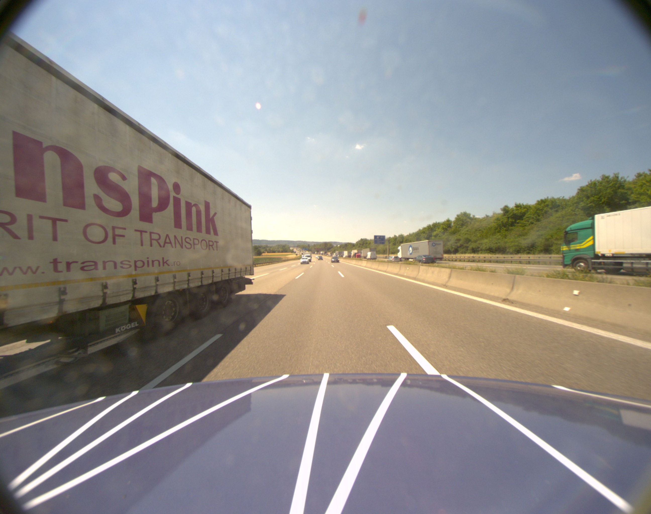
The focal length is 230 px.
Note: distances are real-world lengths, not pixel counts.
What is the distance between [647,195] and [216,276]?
5166cm

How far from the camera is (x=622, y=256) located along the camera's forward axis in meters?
13.9

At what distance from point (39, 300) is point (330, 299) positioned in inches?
291

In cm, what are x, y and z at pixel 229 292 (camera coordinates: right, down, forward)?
(-328, 110, 774)

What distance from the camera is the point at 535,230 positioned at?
4110 centimetres

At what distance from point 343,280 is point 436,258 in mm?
21977

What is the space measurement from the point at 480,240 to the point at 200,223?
62.0 metres

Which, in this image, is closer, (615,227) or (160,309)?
(160,309)

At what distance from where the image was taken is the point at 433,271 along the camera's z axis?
12118mm

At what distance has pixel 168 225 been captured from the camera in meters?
4.85

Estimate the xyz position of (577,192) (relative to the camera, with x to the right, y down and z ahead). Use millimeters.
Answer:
(42327, -11247, 38650)

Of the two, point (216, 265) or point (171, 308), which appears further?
point (216, 265)

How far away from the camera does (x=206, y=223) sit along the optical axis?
254 inches

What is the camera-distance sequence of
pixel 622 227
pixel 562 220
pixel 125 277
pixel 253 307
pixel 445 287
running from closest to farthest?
pixel 125 277 → pixel 253 307 → pixel 445 287 → pixel 622 227 → pixel 562 220

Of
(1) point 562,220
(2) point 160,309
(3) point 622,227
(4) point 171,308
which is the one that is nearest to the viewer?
(2) point 160,309

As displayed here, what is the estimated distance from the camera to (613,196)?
3753 centimetres

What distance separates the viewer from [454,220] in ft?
241

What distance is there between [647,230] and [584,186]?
37756 mm

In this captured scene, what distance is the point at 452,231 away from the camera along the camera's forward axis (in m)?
71.5

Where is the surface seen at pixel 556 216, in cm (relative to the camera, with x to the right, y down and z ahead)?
(4072, -763, 4044)

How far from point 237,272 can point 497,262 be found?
39.5 meters

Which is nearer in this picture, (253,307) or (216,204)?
(216,204)

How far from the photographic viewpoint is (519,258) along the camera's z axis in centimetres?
3561
